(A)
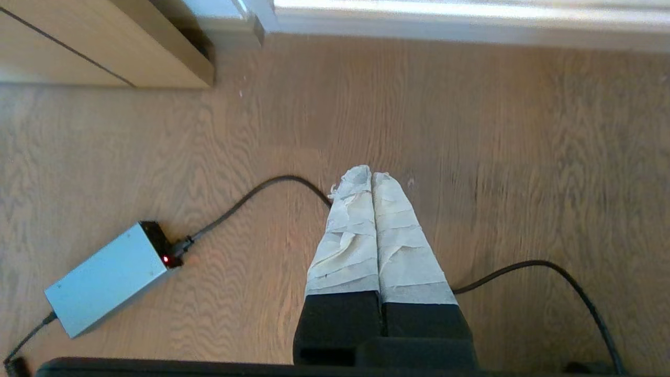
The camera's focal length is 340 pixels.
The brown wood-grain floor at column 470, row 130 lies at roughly 61.7 cm from the camera.
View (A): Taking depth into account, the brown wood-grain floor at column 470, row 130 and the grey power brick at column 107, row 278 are 70.5 cm apart.
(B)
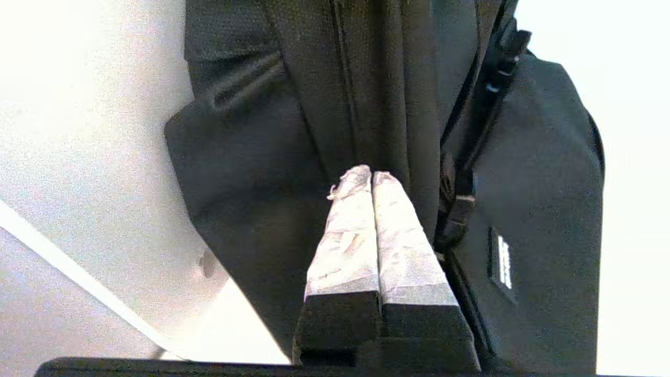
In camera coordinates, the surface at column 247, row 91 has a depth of 13.4 cm.
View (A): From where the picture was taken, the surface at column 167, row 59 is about 52.4 cm away.
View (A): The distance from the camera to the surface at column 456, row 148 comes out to 61.7 cm.
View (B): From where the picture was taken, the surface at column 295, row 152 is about 14.5 cm away.
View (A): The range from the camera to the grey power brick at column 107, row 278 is 59.7 cm.
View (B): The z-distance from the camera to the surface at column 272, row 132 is 14.1 cm.
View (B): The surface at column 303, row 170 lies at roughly 14.8 cm from the camera.
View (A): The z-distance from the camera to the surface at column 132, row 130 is 66.9 cm.
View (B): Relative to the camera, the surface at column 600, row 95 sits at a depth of 39.6 cm.
